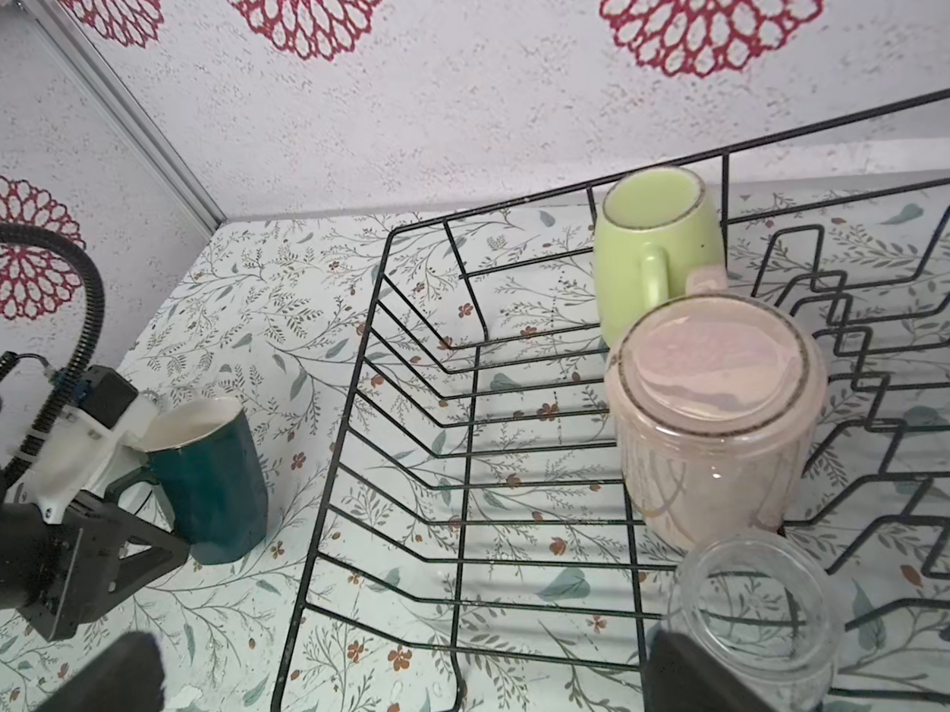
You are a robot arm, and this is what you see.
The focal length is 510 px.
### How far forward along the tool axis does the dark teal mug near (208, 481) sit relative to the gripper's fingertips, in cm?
The dark teal mug near (208, 481): 24.3 centimeters.

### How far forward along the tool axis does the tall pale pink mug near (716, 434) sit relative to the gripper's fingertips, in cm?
The tall pale pink mug near (716, 434): 11.0 centimeters.

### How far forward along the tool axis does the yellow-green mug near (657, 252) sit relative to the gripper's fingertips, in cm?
The yellow-green mug near (657, 252): 23.0 centimeters.

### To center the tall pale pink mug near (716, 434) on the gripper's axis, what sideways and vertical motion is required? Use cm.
It's 12.7 centimeters right and 2.6 centimeters down.

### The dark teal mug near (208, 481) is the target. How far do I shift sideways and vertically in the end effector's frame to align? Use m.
Move 0.144 meters left and 0.150 meters down.

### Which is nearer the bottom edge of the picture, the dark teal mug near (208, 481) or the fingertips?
The fingertips are nearer the bottom of the picture than the dark teal mug near (208, 481).

